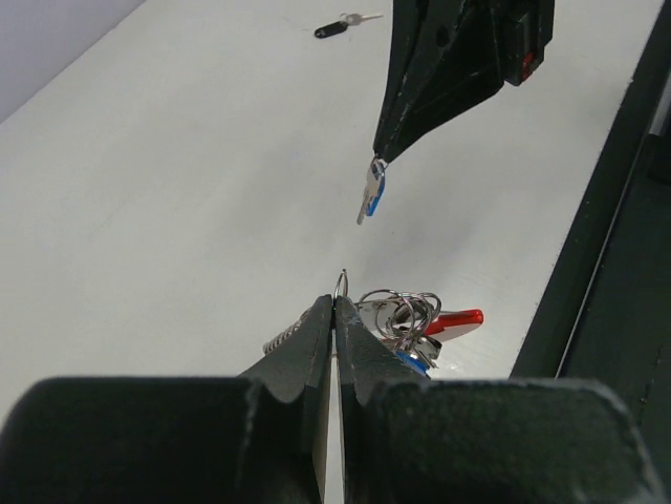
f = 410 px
Operator: From the camera, how far is the surface at column 448, row 171 (mm)? Leave out the unit.
Robot: 447
Operator: The surface at column 641, row 333 vs the surface at column 108, row 32, which is nearer the lens?
Robot: surface at column 641, row 333
Operator: Is it the surface at column 591, row 302 or the surface at column 161, row 238 that's closer to the camera?
Robot: surface at column 591, row 302
Operator: How distant is the surface at column 524, row 238 from the surface at column 448, row 171 (mm)? Leave out the unit.
Robot: 108
Operator: Could you estimate how far the surface at column 524, row 238 is from the camera (mm)? Leave out the unit.
Robot: 403
